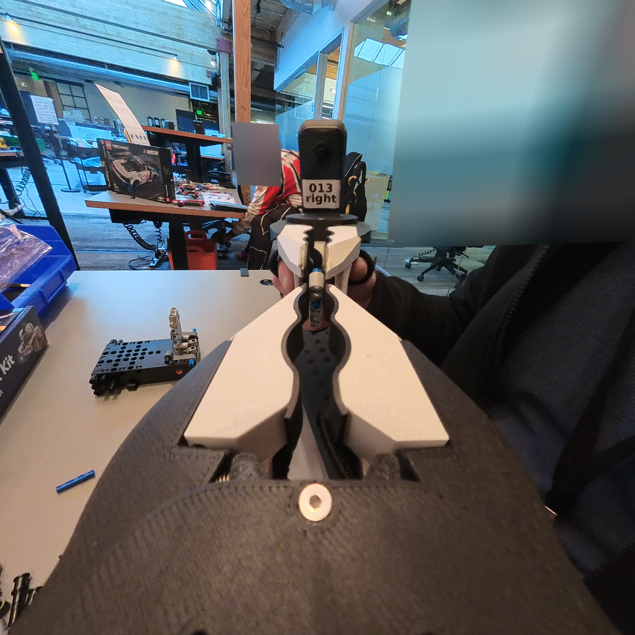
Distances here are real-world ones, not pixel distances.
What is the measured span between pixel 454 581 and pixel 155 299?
551mm

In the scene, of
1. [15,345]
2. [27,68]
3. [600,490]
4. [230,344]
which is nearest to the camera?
[230,344]

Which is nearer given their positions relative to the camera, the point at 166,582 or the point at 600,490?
the point at 166,582

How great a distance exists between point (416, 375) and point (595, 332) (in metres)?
0.212

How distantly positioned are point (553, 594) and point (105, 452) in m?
0.315

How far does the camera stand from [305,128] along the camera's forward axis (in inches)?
9.31

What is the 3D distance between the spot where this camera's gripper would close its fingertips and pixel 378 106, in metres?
3.763

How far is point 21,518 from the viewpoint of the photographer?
0.195 m

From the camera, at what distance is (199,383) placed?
0.257ft

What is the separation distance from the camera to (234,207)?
149.9cm

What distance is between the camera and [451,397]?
7.4 cm

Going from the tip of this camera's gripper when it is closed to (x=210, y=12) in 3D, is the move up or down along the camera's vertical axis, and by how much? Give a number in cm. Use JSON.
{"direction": "up", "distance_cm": 536.7}

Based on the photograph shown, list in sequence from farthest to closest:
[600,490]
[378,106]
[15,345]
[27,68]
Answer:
[27,68]
[378,106]
[15,345]
[600,490]

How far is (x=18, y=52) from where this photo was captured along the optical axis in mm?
4487

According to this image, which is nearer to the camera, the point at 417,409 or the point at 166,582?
the point at 166,582

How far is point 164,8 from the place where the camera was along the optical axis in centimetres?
467.4

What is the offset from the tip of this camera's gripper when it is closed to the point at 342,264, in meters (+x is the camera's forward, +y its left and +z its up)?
(0.026, -0.016, 0.020)

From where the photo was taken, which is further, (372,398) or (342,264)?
(342,264)

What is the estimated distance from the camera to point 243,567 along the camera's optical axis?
0.042 m

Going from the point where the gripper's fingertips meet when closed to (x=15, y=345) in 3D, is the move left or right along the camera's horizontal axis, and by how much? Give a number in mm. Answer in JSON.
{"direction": "left", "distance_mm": 324}

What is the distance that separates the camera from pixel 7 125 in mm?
3454

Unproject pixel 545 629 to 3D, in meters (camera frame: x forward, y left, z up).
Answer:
(0.036, -0.031, -0.043)

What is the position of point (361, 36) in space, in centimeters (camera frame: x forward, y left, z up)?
(323.5, -53.2, 341.5)

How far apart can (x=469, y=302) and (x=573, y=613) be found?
1.192 feet

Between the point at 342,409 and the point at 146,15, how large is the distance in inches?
300.99

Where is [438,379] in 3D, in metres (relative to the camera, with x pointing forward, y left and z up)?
(0.080, -0.036, -0.019)

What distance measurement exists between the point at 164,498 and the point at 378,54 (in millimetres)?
4401
